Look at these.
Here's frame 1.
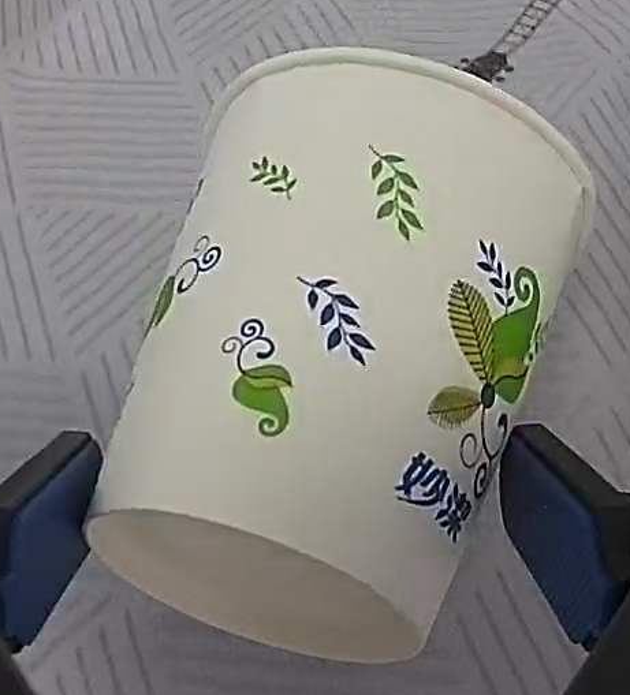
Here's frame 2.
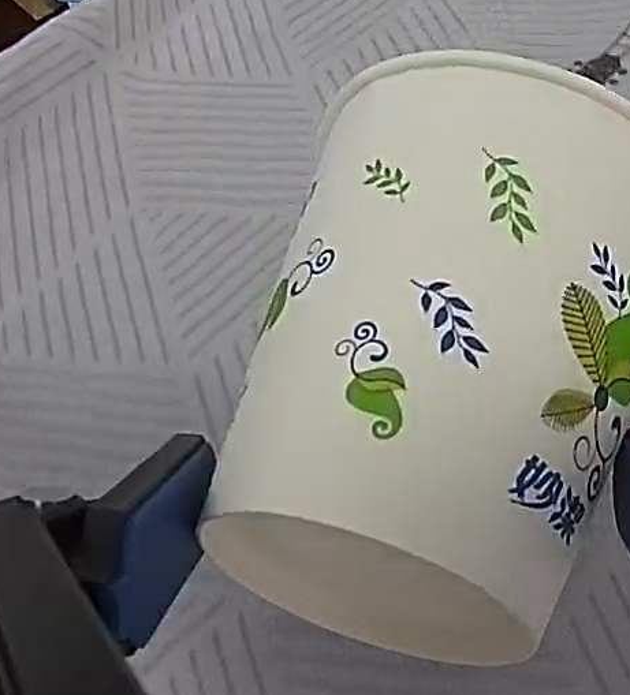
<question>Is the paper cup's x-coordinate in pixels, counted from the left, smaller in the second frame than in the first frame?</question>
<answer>No.</answer>
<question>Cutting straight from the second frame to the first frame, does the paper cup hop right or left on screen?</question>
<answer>Left.</answer>
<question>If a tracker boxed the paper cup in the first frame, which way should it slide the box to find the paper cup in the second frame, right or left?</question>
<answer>Right.</answer>
